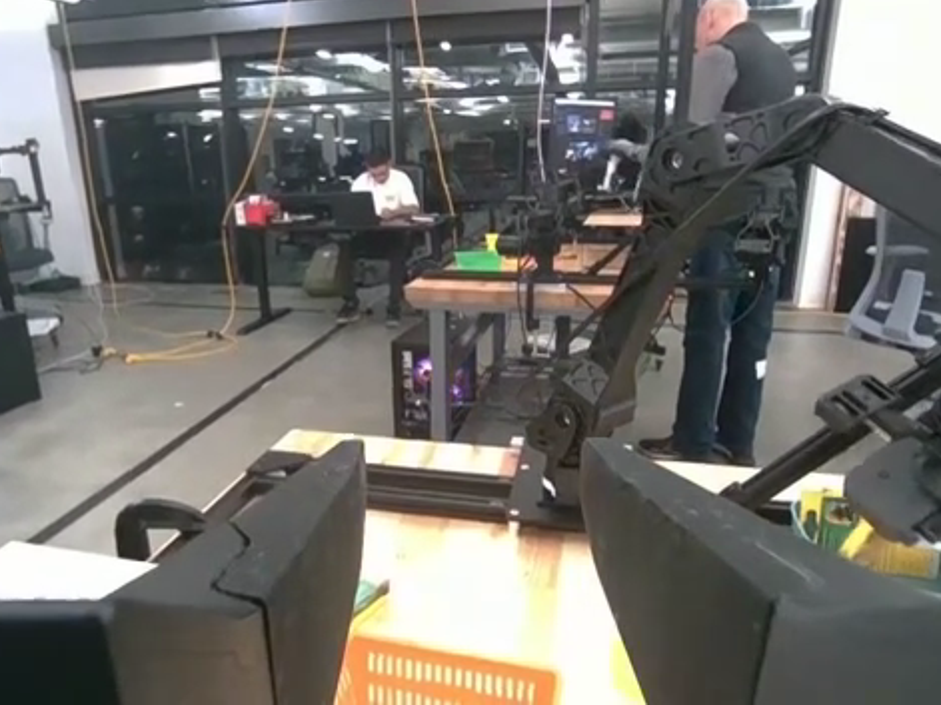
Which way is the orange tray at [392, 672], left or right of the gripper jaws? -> left
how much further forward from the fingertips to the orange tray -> About 10.1 inches.
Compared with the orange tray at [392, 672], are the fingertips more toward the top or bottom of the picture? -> Top.
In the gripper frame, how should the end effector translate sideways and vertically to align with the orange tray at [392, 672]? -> 1.3 inches left, 12.4 inches down.
